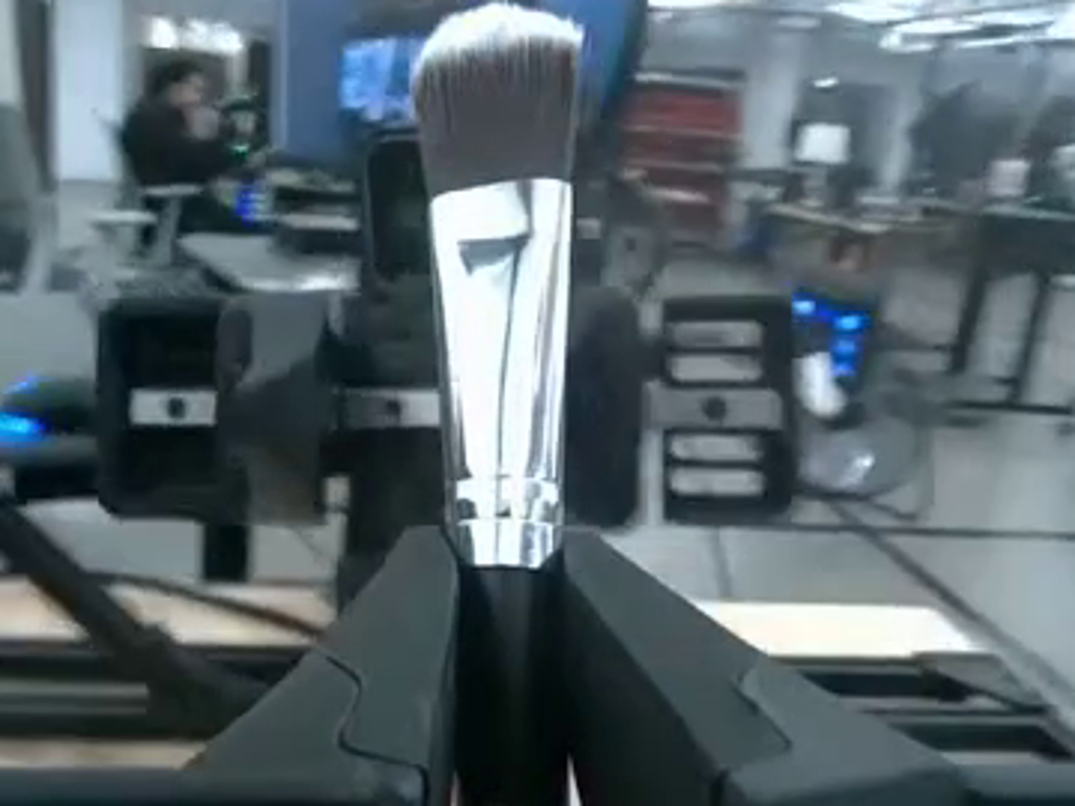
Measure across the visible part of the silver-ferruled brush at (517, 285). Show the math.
True size: about 1.5 cm
Opposite edges: (435, 282), (569, 288)
Apparent size = sqrt((569 - 435)^2 + (288 - 282)^2) = 134 px
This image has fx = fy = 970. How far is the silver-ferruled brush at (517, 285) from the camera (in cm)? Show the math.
Depth = focal length * true size / apparent size = 970 * 1.5 / 134 = 10.9 cm
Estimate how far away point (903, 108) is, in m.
4.236
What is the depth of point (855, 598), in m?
2.616
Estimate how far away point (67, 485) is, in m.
0.727
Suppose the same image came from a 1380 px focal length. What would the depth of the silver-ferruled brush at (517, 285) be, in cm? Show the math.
Depth = focal length * true size / apparent size = 1380 * 1.5 / 134 = 15.4 cm
